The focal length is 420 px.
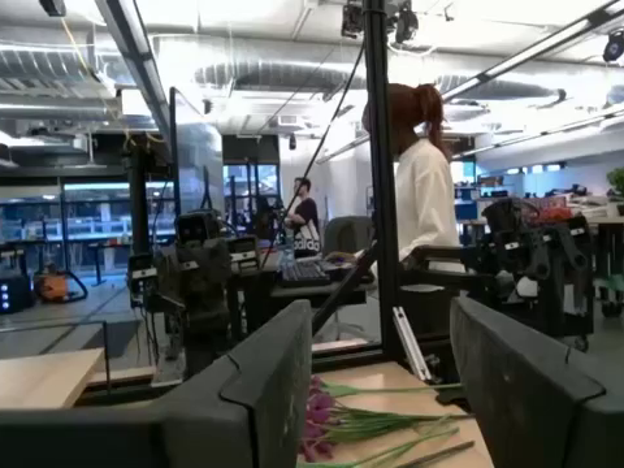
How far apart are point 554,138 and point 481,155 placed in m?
0.767

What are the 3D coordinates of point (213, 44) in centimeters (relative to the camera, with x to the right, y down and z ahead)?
(-77.4, -150.5, 340.1)

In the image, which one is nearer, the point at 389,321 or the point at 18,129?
the point at 389,321

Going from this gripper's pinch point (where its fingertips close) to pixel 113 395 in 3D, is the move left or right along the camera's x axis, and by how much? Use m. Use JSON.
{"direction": "left", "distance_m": 0.349}

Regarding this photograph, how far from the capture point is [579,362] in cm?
6.5

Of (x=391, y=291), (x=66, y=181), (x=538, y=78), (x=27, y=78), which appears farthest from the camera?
(x=66, y=181)

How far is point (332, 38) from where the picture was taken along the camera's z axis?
3535 mm

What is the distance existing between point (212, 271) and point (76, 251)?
4308 millimetres

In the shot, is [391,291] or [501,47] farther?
[501,47]

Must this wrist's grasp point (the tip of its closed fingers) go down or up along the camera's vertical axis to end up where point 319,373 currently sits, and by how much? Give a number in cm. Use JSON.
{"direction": "down", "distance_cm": 24.8}

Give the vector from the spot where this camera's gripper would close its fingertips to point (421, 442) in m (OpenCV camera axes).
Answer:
(0.119, 0.237, 0.398)

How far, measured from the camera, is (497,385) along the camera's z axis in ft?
0.255

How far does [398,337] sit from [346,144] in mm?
3448

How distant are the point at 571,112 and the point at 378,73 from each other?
438.7cm

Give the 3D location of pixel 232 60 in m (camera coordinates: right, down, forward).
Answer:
(-0.634, -1.391, 3.422)

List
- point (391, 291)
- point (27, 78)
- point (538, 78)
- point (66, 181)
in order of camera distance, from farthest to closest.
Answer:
point (66, 181), point (538, 78), point (27, 78), point (391, 291)

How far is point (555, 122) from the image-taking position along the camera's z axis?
4.301 metres

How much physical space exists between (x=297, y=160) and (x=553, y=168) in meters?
2.783

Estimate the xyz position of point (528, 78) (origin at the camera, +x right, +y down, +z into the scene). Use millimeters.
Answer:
(2002, -1437, 3754)

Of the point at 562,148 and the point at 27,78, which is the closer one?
the point at 27,78

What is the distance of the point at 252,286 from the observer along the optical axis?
1308 mm

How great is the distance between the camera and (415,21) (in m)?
3.001

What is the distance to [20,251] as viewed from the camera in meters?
3.972

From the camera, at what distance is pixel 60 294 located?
4034 millimetres

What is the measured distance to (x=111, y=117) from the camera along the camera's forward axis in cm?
371.2

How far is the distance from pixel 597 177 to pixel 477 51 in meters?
1.957

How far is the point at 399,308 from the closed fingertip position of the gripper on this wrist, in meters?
0.758
